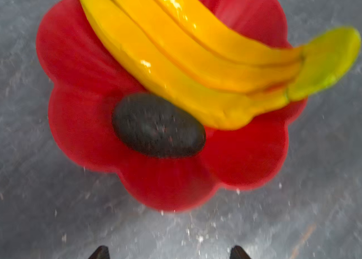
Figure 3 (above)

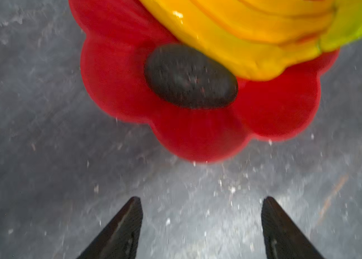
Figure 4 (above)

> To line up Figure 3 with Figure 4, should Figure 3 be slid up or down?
up
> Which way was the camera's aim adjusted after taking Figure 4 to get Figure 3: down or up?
up
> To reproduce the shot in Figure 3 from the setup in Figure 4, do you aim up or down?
up
